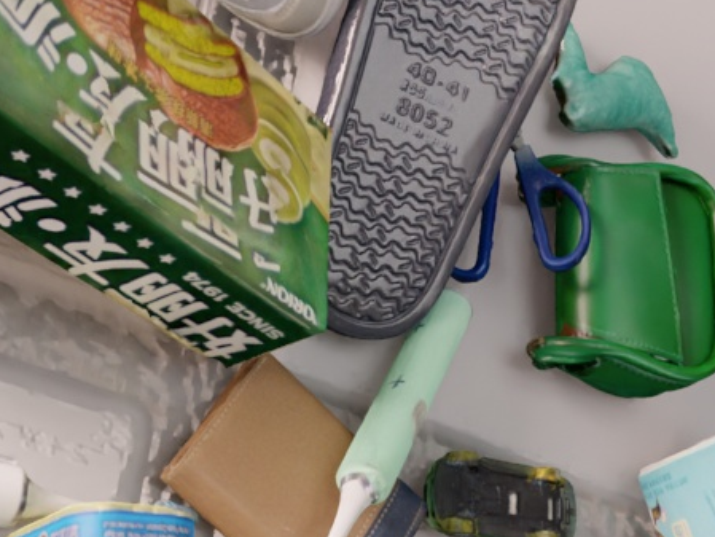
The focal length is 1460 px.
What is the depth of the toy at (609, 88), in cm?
85.4
